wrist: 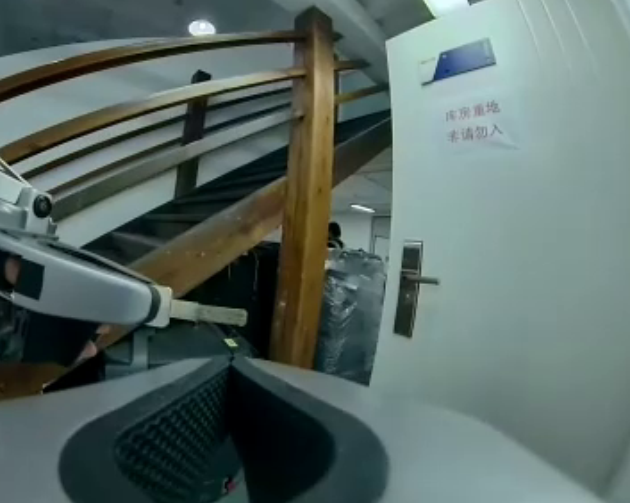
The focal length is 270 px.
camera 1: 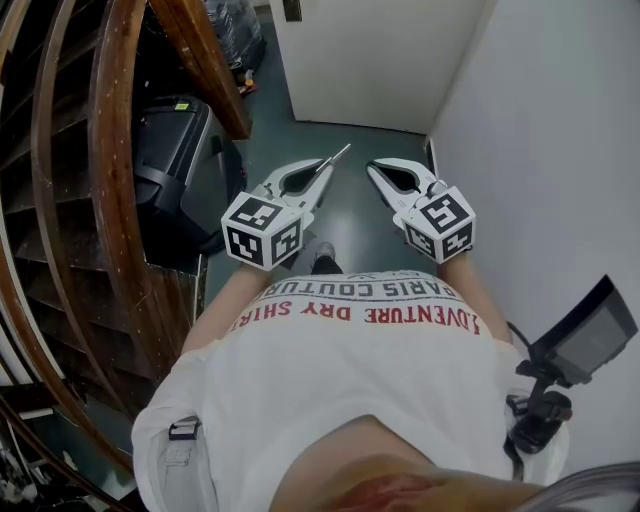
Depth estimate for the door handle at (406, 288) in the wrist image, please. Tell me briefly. Somewhere near 102 cm.
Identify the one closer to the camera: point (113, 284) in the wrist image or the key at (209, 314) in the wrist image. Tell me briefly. Should be point (113, 284) in the wrist image.
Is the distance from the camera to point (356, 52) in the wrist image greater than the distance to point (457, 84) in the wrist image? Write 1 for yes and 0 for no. 1
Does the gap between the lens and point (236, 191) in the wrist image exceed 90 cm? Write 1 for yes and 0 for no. 1
